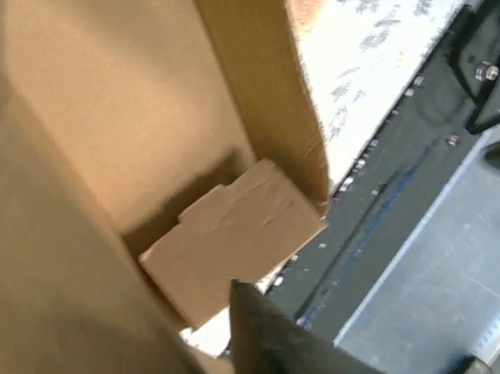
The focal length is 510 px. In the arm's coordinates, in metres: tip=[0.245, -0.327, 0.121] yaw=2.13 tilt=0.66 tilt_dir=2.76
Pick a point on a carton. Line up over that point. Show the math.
Carton: pixel (94, 136)
Spot straight below the gripper: (59, 183)
Error right in the picture: about 0.022 m
Error up in the picture: about 0.015 m
Picture right, in the arm's axes = (cos(yaw), sin(yaw)) = (cos(2.13), sin(2.13)) = (-0.531, 0.848)
Picture up, in the arm's axes = (-sin(yaw), cos(yaw)) = (-0.848, -0.531)
Move = error right * picture right + error up * picture up = 0.022 * (-0.531, 0.848) + 0.015 * (-0.848, -0.531) = (-0.024, 0.011) m
Target = tip + move = (0.245, -0.327) + (-0.024, 0.011) = (0.221, -0.316) m
Length of the move = sqrt((-0.024)^2 + 0.011^2) = 0.026 m
Lined up before moving (within 0.02 m)? 0.026 >= 0.02, so no
